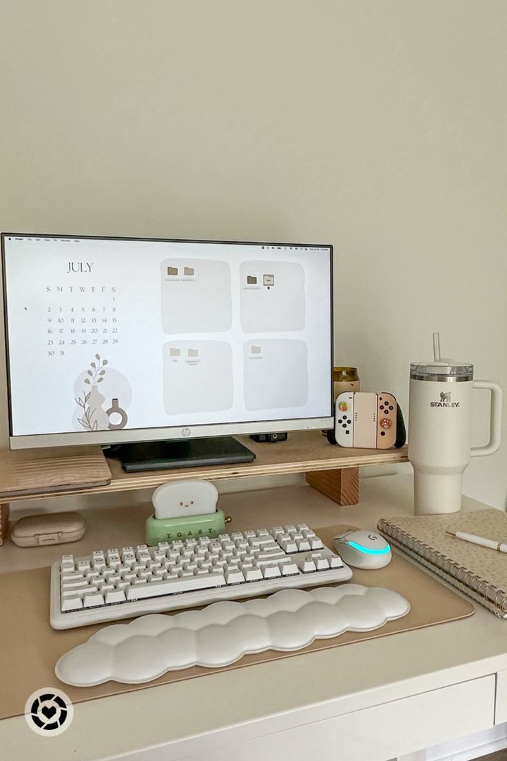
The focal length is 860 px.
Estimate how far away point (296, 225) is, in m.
1.519
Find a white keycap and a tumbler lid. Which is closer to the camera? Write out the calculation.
White keycap: pixel (175, 586), depth ≈ 102.0 cm
Tumbler lid: pixel (441, 367), depth ≈ 125.6 cm
Compare the depths: 102.0 < 125.6
Answer: white keycap
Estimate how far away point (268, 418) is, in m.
1.337
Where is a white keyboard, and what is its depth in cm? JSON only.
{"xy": [189, 573], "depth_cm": 104.9}
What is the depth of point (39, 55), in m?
1.325
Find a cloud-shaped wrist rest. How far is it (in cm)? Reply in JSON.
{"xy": [225, 632], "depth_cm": 94.2}
